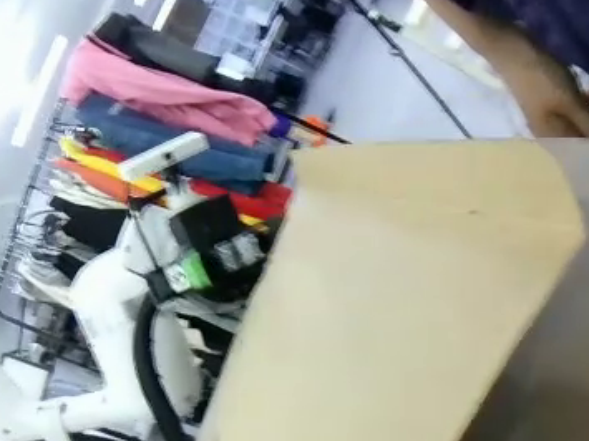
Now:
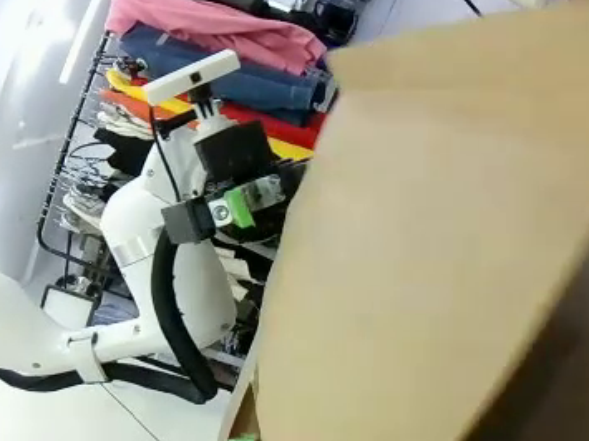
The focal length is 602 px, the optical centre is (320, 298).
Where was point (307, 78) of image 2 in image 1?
[257, 149]
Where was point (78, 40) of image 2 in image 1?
[33, 105]
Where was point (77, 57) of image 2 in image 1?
[32, 122]
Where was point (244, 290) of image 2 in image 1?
[199, 360]
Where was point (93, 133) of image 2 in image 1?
[48, 200]
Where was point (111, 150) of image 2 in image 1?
[66, 218]
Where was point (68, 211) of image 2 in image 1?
[23, 278]
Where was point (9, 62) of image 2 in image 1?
out of view
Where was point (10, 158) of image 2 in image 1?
out of view
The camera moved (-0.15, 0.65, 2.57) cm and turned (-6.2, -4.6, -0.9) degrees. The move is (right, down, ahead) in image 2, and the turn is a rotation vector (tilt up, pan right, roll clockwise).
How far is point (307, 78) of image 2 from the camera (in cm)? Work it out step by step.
Same point in image 1: (257, 149)
Lens distortion: too large to triangulate
Depth by eye ≈ 171.9 cm
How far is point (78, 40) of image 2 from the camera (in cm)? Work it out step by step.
Same point in image 1: (33, 105)
Lens distortion: too large to triangulate
Depth by eye ≈ 454.1 cm
